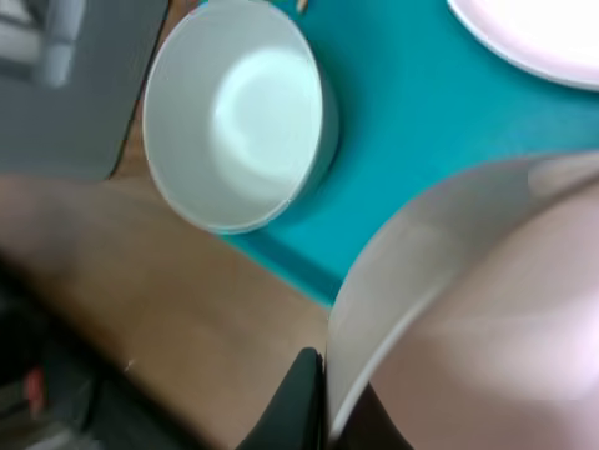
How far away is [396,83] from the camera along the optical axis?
0.703ft

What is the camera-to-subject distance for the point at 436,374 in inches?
4.75

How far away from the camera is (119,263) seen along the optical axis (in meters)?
0.345

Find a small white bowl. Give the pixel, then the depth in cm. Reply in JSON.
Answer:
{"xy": [528, 314], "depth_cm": 12.1}

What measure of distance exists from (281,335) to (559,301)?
0.600 ft

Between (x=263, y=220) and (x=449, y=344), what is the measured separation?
114 mm

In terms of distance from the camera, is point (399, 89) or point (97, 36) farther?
point (97, 36)

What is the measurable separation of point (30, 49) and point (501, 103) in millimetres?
266

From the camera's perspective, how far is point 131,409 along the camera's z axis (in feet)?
1.075

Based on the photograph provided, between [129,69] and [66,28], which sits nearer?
[66,28]

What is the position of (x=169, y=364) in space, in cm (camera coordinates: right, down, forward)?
(-10.2, 11.0, 32.6)

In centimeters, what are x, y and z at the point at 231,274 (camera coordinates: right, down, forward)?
(-4.7, 3.4, 28.6)

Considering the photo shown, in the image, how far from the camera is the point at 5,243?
16.95 inches

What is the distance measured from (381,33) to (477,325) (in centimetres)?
16.4

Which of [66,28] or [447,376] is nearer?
[447,376]

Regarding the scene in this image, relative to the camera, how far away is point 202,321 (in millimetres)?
304

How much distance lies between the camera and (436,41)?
20.2 centimetres

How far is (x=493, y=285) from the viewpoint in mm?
118
